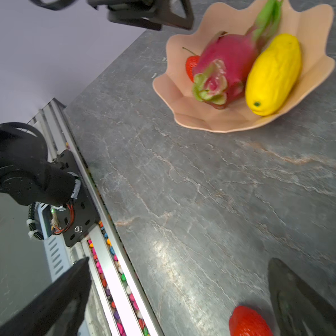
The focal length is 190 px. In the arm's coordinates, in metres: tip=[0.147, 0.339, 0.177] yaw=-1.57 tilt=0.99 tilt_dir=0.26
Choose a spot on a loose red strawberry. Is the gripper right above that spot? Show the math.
Loose red strawberry: pixel (248, 323)
Going straight down, the gripper lands at: (225, 266)
Offset right in the image ≈ 0.021 m
Offset up in the image ≈ -0.045 m
Image right, in the arm's axes = (cos(yaw), sin(yaw)) = (cos(-1.57), sin(-1.57)) = (0.001, -1.000)
Image up, in the arm's axes = (-sin(yaw), cos(yaw)) = (1.000, 0.001)
Move = offset right × image right + offset up × image up = 0.021 × (0.001, -1.000) + (-0.045) × (1.000, 0.001) = (-0.045, -0.021) m
Goal = tip + move = (0.147, 0.339) + (-0.045, -0.021) = (0.102, 0.318) m
Distance to move = √((-0.045)² + (-0.021)²) = 0.050 m
Lined up (within 0.02 m)? 0.050 ≥ 0.02, so no
